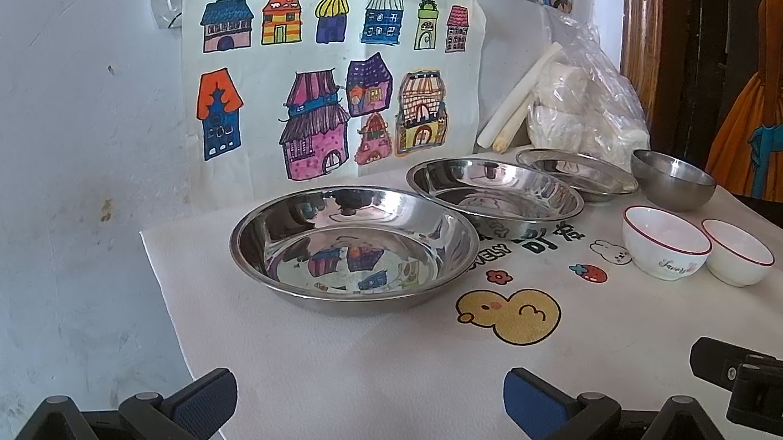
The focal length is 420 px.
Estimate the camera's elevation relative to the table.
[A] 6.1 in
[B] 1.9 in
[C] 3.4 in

A

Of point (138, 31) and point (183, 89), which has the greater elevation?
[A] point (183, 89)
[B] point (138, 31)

B

